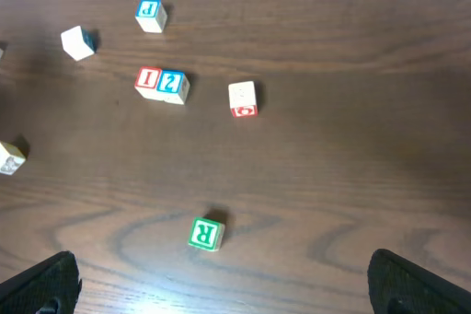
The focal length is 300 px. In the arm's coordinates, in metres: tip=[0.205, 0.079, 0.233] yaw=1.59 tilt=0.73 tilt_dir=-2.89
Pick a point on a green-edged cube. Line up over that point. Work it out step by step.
Green-edged cube: at (206, 235)
Spot straight below the gripper: (264, 257)
Offset right in the picture ~ -0.057 m
Offset up in the picture ~ 0.022 m
Picture right, in the arm's axes = (cos(yaw), sin(yaw)) = (cos(1.59), sin(1.59)) = (-0.019, 1.000)
Picture up, in the arm's axes = (-sin(yaw), cos(yaw)) = (-1.000, -0.019)
Move = offset right * picture right + offset up * picture up = -0.057 * (-0.019, 1.000) + 0.022 * (-1.000, -0.019) = (-0.021, -0.057) m
Target = tip + move = (0.205, 0.079) + (-0.021, -0.057) = (0.184, 0.022) m
Distance to move = sqrt((-0.021)**2 + (-0.057)**2) = 0.061 m
Lined up before the move (within 0.02 m)? 0.061 >= 0.02, so no
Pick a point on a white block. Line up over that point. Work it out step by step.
White block: at (4, 157)
Spot straight below the gripper: (264, 257)
Offset right in the picture ~ -0.333 m
Offset up in the picture ~ 0.121 m
Picture right, in the arm's axes = (cos(yaw), sin(yaw)) = (cos(1.59), sin(1.59)) = (-0.019, 1.000)
Picture up, in the arm's axes = (-sin(yaw), cos(yaw)) = (-1.000, -0.019)
Move = offset right * picture right + offset up * picture up = -0.333 * (-0.019, 1.000) + 0.121 * (-1.000, -0.019) = (-0.115, -0.335) m
Target = tip + move = (0.205, 0.079) + (-0.115, -0.335) = (0.090, -0.256) m
Distance to move = sqrt((-0.115)**2 + (-0.335)**2) = 0.354 m
Lined up before the move (within 0.02 m)? 0.354 >= 0.02, so no
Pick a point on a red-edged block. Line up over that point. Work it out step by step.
Red-edged block: at (149, 74)
Spot straight below the gripper: (264, 257)
Offset right in the picture ~ -0.134 m
Offset up in the picture ~ 0.221 m
Picture right, in the arm's axes = (cos(yaw), sin(yaw)) = (cos(1.59), sin(1.59)) = (-0.019, 1.000)
Picture up, in the arm's axes = (-sin(yaw), cos(yaw)) = (-1.000, -0.019)
Move = offset right * picture right + offset up * picture up = -0.134 * (-0.019, 1.000) + 0.221 * (-1.000, -0.019) = (-0.218, -0.138) m
Target = tip + move = (0.205, 0.079) + (-0.218, -0.138) = (-0.013, -0.059) m
Distance to move = sqrt((-0.218)**2 + (-0.138)**2) = 0.258 m
Lined up before the move (within 0.02 m)? 0.258 >= 0.02, so no
